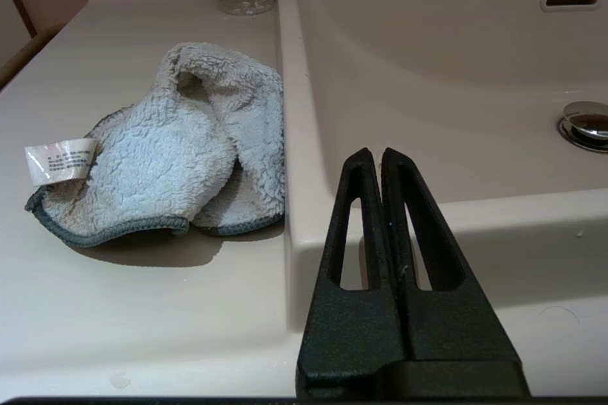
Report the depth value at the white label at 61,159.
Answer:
Roughly 20.5 cm
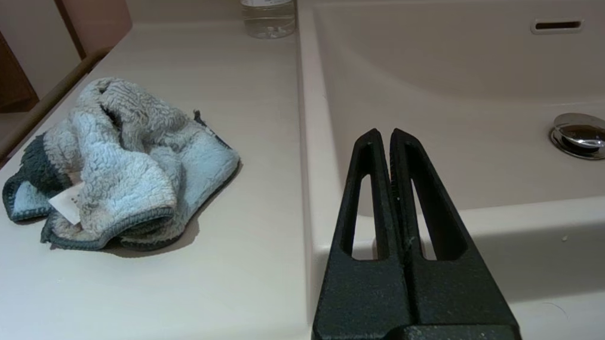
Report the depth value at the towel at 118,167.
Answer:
Roughly 20.9 cm
